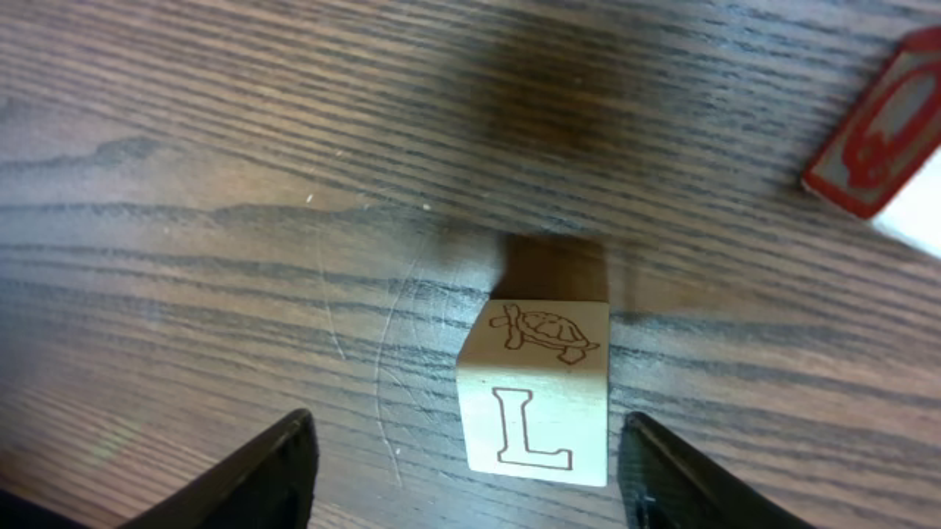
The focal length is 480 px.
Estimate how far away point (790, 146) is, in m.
0.093
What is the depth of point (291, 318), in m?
0.144
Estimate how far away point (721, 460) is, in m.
0.124
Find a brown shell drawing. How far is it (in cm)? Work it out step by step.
Position in the image: (547, 329)
Edge pixels: (490, 320), (595, 347)
Size in pixels = √((595 − 490)² + (347 − 320)²) = 108 px
True size ≈ 2.4 cm
Depth = focal length × true size / size in pixels = 480 × 2.4 / 108 = 10.7 cm
